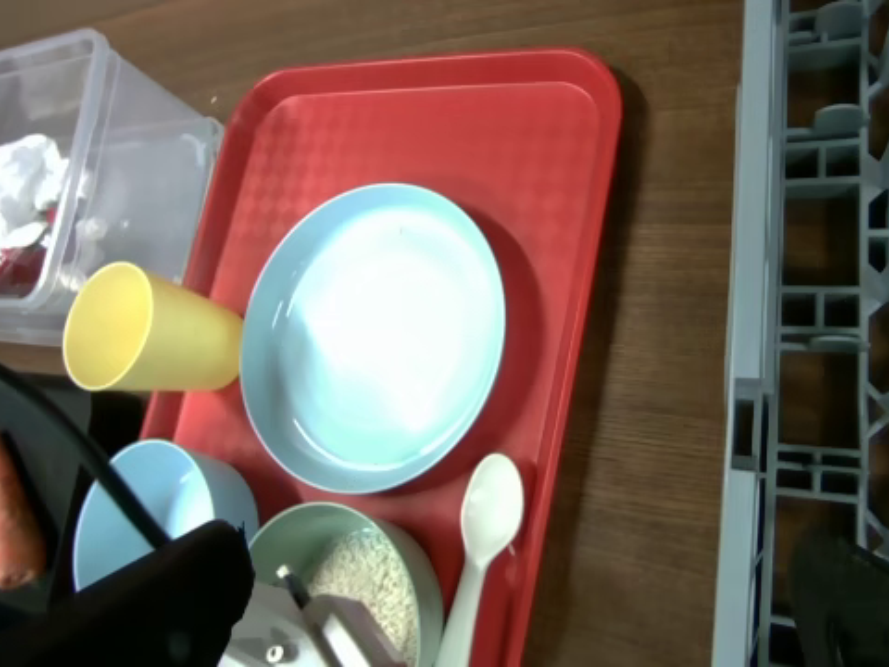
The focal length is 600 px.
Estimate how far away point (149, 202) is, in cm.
41.7
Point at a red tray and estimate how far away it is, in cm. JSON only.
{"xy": [486, 126], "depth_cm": 37.3}
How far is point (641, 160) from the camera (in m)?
0.332
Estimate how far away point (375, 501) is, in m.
0.347
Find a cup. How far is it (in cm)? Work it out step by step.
Position in the image: (152, 339)
Edge pixels: (152, 275), (152, 390)
Size in pixels = 390 - 275 = 115 px
True size ≈ 6.8 cm
Distance from the camera = focal length · true size / size in pixels = 600 · 6.8 / 115 = 35.5 cm
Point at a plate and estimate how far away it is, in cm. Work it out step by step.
Position in the image: (375, 317)
Edge pixels: (373, 186), (373, 491)
Size in pixels = 491 - 186 = 305 px
True size ≈ 18.5 cm
Distance from the camera = focal length · true size / size in pixels = 600 · 18.5 / 305 = 36.4 cm
